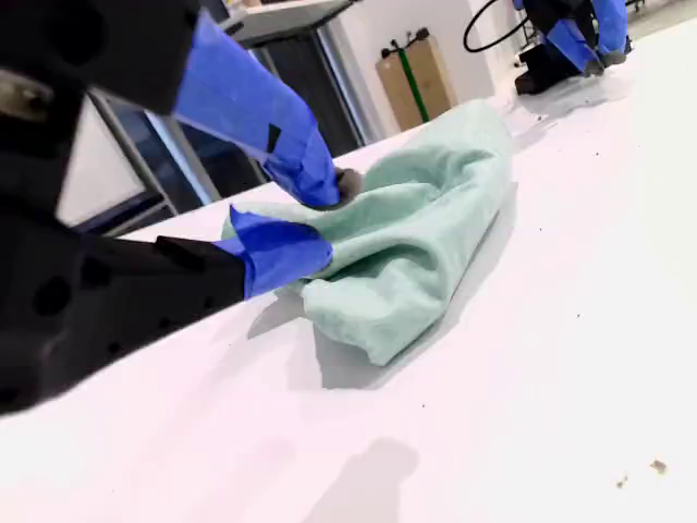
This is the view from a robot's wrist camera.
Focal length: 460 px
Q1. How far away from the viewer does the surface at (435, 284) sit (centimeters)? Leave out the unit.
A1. 15.3

